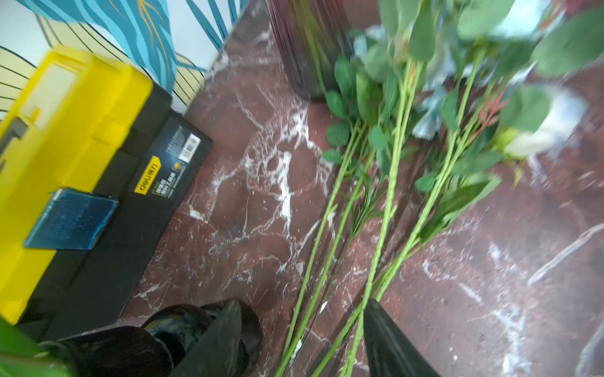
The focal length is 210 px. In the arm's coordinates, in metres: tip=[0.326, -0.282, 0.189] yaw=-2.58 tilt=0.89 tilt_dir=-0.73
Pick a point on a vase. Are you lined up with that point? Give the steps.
Vase: pixel (303, 49)
Where the gripper would land if lowered straight down: (349, 287)
Offset right in the image ≈ -0.020 m
Offset up in the image ≈ 0.251 m
Image right, in the arm's axes = (cos(yaw), sin(yaw)) = (cos(-2.58), sin(-2.58)) = (-0.846, -0.533)
Image up, in the arm's axes = (-sin(yaw), cos(yaw)) = (0.533, -0.846)
Move = offset right × image right + offset up × image up = -0.020 × (-0.846, -0.533) + 0.251 × (0.533, -0.846) = (0.151, -0.202) m
Target = tip + move = (0.326, -0.282) + (0.151, -0.202) = (0.477, -0.484) m
Length of the move = √(0.151² + (-0.202)²) = 0.252 m
Lined up (within 0.02 m)? 0.252 ≥ 0.02, so no
